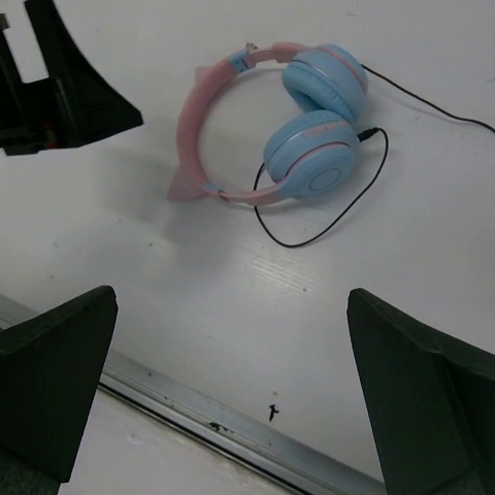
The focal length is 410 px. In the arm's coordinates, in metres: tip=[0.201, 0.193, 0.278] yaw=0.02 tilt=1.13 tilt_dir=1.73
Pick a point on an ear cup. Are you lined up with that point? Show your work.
Ear cup: at (317, 79)
Spot straight below the gripper: (318, 325)
Gap right in the picture ≈ 0.017 m
Gap up in the picture ≈ 0.218 m
Picture right, in the arm's axes = (cos(yaw), sin(yaw)) = (cos(0.02), sin(0.02)) = (1.000, 0.020)
Picture up, in the arm's axes = (-sin(yaw), cos(yaw)) = (-0.020, 1.000)
Move = gap right * picture right + gap up * picture up = 0.017 * (1.000, 0.020) + 0.218 * (-0.020, 1.000) = (0.013, 0.218) m
New position = tip + move = (0.201, 0.193) + (0.013, 0.218) = (0.214, 0.411) m
Length of the move = sqrt(0.013^2 + 0.218^2) = 0.218 m
Lined up (within 0.02 m)? 0.218 >= 0.02, so no
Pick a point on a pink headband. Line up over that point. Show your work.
Pink headband: at (191, 185)
Spot straight below the gripper: (318, 325)
Gap right in the picture ≈ -0.137 m
Gap up in the picture ≈ 0.159 m
Picture right, in the arm's axes = (cos(yaw), sin(yaw)) = (cos(0.02), sin(0.02)) = (1.000, 0.020)
Picture up, in the arm's axes = (-sin(yaw), cos(yaw)) = (-0.020, 1.000)
Move = gap right * picture right + gap up * picture up = -0.137 * (1.000, 0.020) + 0.159 * (-0.020, 1.000) = (-0.140, 0.156) m
New position = tip + move = (0.201, 0.193) + (-0.140, 0.156) = (0.061, 0.349) m
Length of the move = sqrt((-0.140)^2 + 0.156^2) = 0.210 m
Lined up before the move (within 0.02 m)? 0.210 >= 0.02, so no
